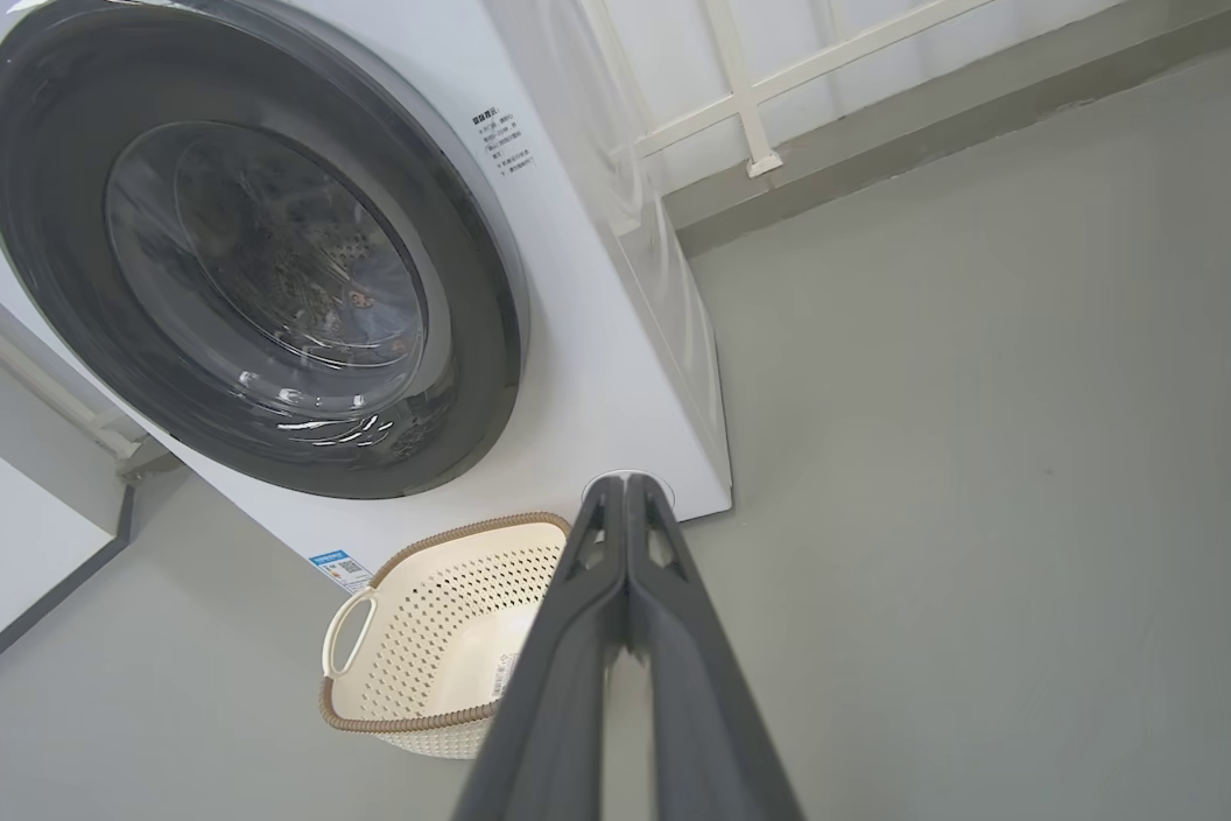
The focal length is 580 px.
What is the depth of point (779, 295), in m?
0.927
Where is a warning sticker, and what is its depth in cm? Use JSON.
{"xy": [496, 125], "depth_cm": 39.3}
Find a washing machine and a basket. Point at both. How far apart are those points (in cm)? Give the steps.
Washing machine: pixel (288, 189), depth ≈ 47.7 cm
Basket: pixel (413, 690), depth ≈ 63.1 cm
Offset in the image plane ≈ 50.2 cm
Depth offset = 63.1 - 47.7 = 15.4 cm
Distance = √(offset in the image plane² + depth offset²) = √(50.2² + 15.4²) = 52.5 cm
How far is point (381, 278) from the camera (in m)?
0.534
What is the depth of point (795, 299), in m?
0.899
